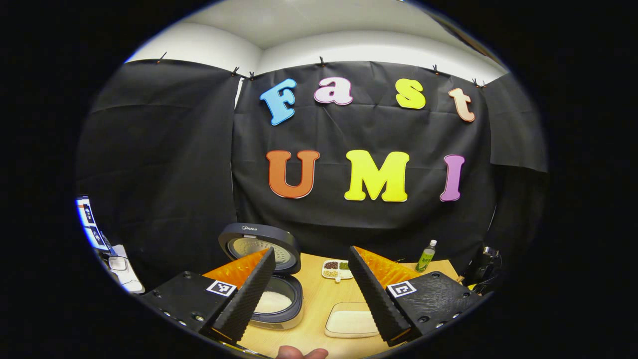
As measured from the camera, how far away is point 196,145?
0.656 metres

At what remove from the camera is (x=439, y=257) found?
61.6 cm

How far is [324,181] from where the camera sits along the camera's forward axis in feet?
2.675

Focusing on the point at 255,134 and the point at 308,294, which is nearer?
the point at 308,294

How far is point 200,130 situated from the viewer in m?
0.665

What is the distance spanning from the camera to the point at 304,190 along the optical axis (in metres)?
0.840

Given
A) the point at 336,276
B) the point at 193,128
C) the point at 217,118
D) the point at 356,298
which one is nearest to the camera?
the point at 356,298

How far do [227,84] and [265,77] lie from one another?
0.268 meters

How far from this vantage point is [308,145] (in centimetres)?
82.1

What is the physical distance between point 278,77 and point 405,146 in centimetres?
91.8

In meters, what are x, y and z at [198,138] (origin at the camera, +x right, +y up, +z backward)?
(-0.655, 0.270, -0.660)

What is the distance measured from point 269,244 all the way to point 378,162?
25.42 inches

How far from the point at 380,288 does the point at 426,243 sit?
88.4cm

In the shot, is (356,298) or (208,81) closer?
(356,298)

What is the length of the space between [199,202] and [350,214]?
0.824 meters

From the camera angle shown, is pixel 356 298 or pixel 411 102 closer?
pixel 356 298

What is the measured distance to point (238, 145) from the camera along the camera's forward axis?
0.885 metres

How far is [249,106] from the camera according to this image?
86.5 centimetres

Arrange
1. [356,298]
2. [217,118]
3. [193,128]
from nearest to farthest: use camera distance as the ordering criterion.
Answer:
[356,298]
[193,128]
[217,118]

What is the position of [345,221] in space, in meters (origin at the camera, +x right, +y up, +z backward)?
(0.146, -0.235, -0.794)

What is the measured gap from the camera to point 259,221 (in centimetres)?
91.7

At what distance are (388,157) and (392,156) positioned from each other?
0.019 m

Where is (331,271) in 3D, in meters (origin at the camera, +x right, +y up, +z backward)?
(0.061, -0.439, -0.580)
